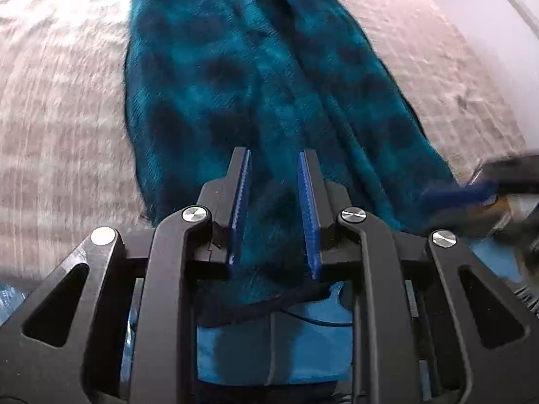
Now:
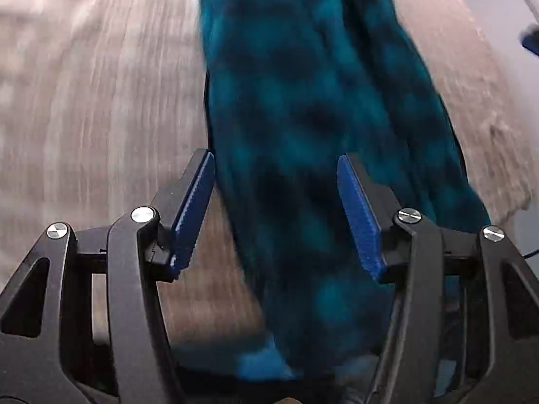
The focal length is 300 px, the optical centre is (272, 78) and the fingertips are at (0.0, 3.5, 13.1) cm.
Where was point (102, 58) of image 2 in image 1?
[51, 42]
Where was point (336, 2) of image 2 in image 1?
out of view
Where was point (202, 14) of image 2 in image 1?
[133, 5]
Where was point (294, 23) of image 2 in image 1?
[208, 0]
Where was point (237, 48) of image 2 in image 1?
[151, 20]
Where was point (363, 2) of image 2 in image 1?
out of view
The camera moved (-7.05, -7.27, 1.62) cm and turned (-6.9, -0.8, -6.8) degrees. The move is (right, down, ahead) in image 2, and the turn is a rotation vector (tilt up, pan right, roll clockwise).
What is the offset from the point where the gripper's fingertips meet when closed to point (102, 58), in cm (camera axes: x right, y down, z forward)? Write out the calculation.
In image 1: (51, 42)
Lens distortion: too large to triangulate
Estimated depth ≈ 21.4 cm
Right of the camera ≈ -13.7 cm
Down from the camera ≈ -1.6 cm
Offset = (right, down, depth) − fingertips = (-13.7, -1.6, 21.4) − (0.0, 3.5, 13.1) = (-13.7, -5.1, 8.3) cm
Would the fingertips close on that exact spot? no
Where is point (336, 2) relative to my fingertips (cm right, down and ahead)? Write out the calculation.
In image 1: out of view, so can't triangulate
Estimated depth ≈ 29.0 cm
Right of the camera ≈ 6.4 cm
Down from the camera ≈ -7.6 cm
Offset = (right, down, depth) − fingertips = (6.4, -7.6, 29.0) − (0.0, 3.5, 13.1) = (6.4, -11.1, 15.9) cm
Would the fingertips close on that exact spot? no
